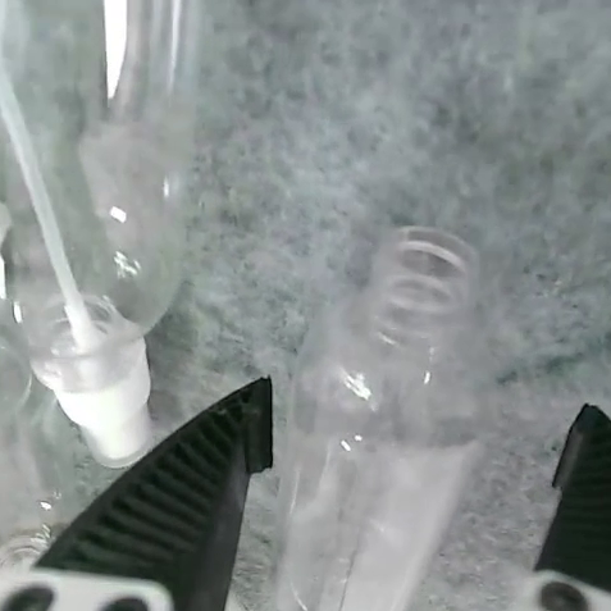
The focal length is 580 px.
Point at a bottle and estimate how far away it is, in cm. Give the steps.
Position in the image: (381, 451)
Endpoints: (289, 420), (478, 422)
Span in pixels = sqrt((478 - 289)^2 + (422 - 420)^2) = 189 px
Real span ≈ 5.0 cm
Distance from the camera = focal length * real span / span in pixels = 580 * 5.0 / 189 = 15.3 cm
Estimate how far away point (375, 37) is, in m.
0.099
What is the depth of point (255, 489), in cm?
18.4
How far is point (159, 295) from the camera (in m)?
0.141
